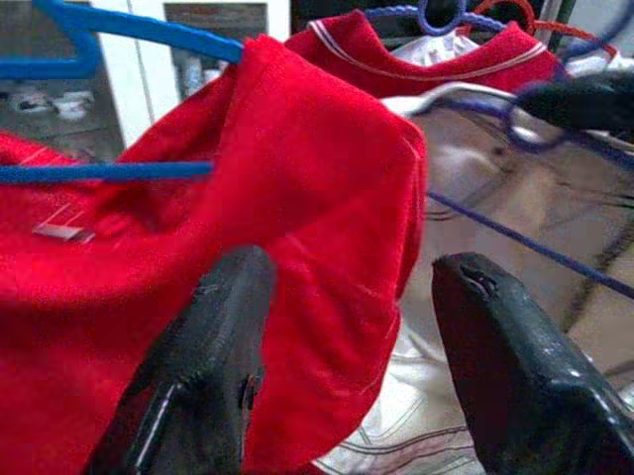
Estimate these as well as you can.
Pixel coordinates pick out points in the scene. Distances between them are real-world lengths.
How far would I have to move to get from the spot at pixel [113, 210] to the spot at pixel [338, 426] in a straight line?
Around 0.147 m, point to point.
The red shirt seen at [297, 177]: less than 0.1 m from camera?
No.
